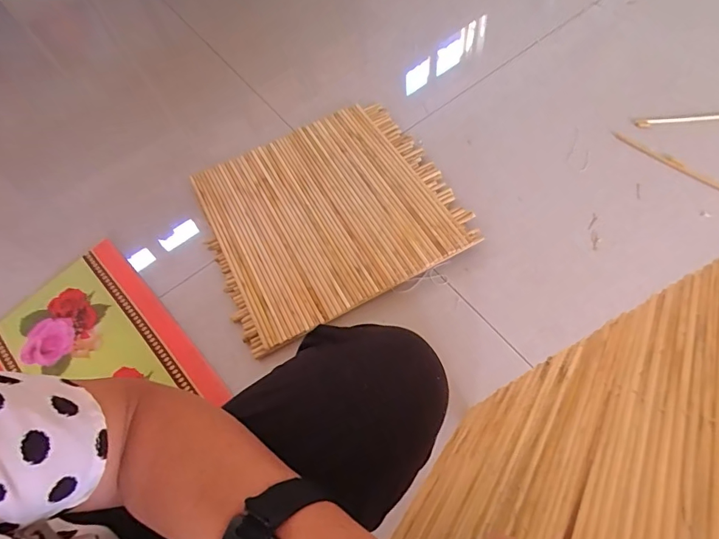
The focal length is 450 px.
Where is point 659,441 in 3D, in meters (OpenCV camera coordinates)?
(0.197, 0.113, 0.294)

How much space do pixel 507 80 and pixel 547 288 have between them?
515mm

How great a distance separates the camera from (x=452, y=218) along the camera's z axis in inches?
34.08

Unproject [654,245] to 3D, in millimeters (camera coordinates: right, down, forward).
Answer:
(541, -44, 819)

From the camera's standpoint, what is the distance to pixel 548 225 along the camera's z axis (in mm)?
870

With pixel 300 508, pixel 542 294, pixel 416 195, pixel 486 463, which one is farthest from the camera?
pixel 416 195

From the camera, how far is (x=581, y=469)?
1.109 feet

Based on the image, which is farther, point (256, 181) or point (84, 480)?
point (256, 181)

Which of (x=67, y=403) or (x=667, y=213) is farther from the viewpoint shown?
(x=667, y=213)

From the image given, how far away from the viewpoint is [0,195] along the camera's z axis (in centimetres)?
151.5

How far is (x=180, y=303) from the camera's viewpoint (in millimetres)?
881

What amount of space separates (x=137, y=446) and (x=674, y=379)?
0.371m

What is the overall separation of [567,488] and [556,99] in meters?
0.924

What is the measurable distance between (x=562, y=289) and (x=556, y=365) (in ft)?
1.099

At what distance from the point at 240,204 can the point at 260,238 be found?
0.361 feet

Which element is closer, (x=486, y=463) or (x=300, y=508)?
(x=300, y=508)

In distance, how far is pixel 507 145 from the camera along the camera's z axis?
97.1cm

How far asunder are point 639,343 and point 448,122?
73.4 cm

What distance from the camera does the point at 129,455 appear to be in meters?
0.282

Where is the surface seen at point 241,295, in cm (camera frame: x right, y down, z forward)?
(-22.5, 5.0, 84.8)

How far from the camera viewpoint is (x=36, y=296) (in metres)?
0.886

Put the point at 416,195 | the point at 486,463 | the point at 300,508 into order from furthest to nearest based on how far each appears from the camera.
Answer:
the point at 416,195 > the point at 486,463 > the point at 300,508

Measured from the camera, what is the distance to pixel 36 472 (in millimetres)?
235
